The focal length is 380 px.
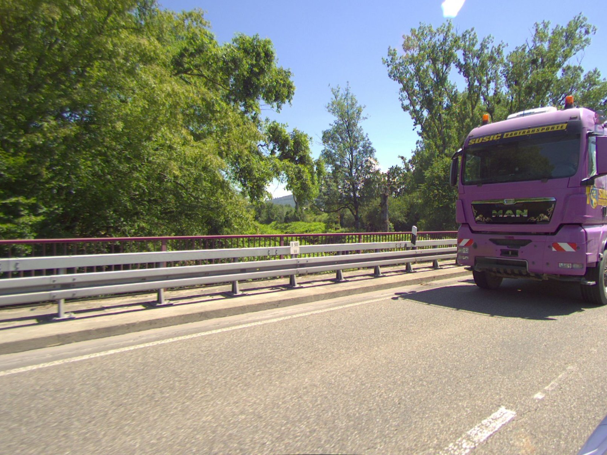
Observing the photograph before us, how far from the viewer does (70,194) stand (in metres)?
8.73

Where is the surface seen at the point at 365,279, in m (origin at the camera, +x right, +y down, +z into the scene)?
(1.43, 1.16, 8.67)

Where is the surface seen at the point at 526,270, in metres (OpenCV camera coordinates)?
(4.30, 0.80, 7.07)

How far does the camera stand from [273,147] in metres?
17.3

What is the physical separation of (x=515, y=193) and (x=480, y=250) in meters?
1.30

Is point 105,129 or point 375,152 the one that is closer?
point 105,129

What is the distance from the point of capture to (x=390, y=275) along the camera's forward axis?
9319mm

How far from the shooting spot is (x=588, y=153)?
7.14 metres

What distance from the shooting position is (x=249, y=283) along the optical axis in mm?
7967

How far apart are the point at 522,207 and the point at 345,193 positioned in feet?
168

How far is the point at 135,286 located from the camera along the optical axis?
223 inches

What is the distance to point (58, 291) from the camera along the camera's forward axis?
16.8ft

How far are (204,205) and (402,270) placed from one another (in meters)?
6.38

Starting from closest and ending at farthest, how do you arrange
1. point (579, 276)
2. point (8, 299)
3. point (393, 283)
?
point (8, 299) → point (579, 276) → point (393, 283)

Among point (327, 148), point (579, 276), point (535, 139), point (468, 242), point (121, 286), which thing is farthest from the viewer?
point (327, 148)

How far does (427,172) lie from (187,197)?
4820 cm

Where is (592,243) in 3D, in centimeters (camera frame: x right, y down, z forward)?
(500, 26, 627)

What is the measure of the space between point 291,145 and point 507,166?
10166 millimetres

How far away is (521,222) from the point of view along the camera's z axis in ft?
23.2

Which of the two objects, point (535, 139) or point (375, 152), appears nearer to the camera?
point (535, 139)

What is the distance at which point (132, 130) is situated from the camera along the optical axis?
1041 cm

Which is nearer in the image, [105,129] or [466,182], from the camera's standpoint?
[466,182]

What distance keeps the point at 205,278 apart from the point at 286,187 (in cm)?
892
